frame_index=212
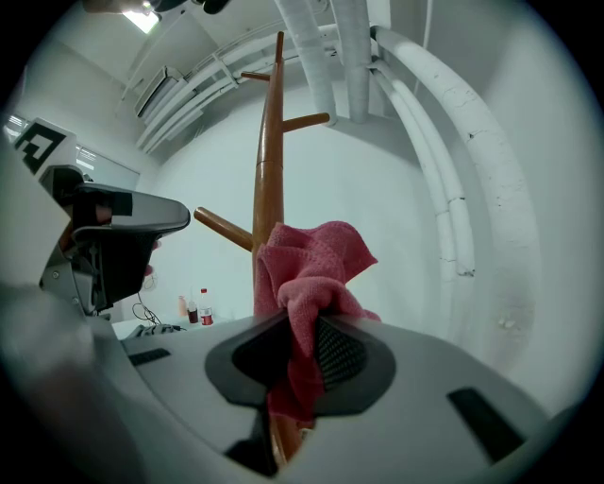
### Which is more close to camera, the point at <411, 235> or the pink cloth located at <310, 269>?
the pink cloth located at <310, 269>

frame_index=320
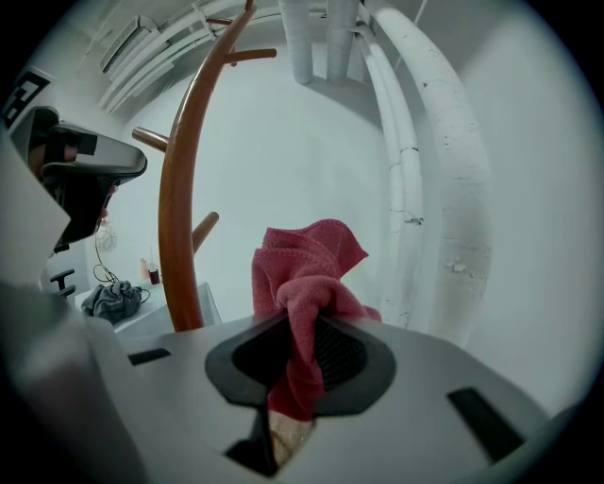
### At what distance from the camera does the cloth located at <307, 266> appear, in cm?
10.5 cm

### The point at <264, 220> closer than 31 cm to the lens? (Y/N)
N

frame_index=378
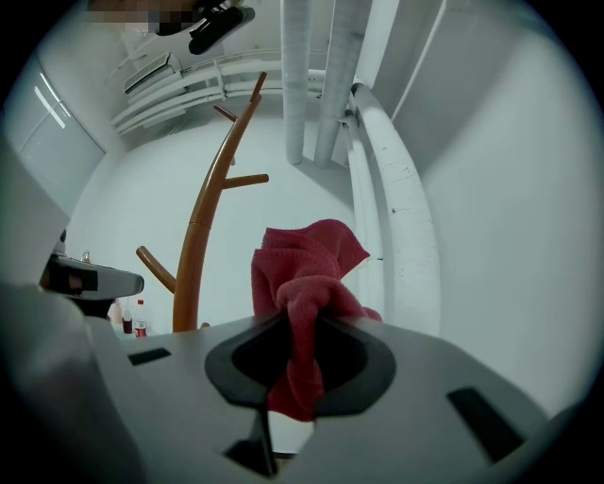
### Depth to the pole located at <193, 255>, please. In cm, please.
15.4 cm

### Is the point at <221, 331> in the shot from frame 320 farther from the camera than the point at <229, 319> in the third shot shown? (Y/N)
N

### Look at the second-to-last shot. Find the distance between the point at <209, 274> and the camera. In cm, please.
66.0 cm

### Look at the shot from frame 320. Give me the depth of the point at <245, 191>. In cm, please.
63.1 cm

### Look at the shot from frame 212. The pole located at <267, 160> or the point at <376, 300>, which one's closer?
the pole located at <267, 160>

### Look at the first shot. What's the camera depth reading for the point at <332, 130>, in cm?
75.0 cm

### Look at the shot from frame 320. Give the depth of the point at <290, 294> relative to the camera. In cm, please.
9.6 cm

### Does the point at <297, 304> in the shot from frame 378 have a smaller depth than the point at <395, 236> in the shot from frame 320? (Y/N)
Y

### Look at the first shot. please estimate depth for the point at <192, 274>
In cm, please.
85.0 cm

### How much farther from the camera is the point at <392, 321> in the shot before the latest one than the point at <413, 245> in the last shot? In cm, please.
7.8 cm

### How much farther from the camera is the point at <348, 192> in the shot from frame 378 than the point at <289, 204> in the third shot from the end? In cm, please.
15.8 cm

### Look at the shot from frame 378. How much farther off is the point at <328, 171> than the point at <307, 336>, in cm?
84.2 cm

